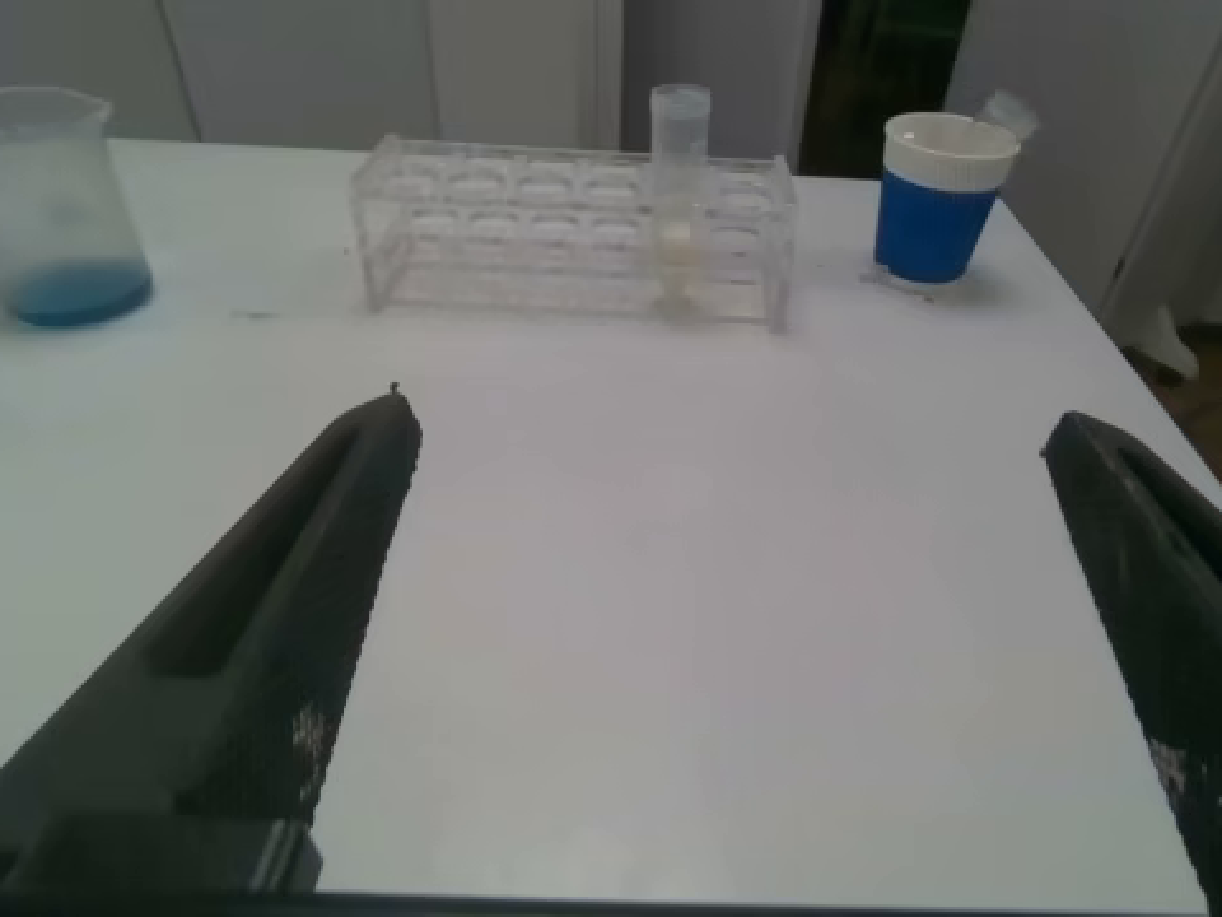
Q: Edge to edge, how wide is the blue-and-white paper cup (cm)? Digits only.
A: 6.3
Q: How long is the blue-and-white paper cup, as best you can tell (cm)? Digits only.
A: 10.0
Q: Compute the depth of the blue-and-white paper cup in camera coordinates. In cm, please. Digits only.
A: 49.9
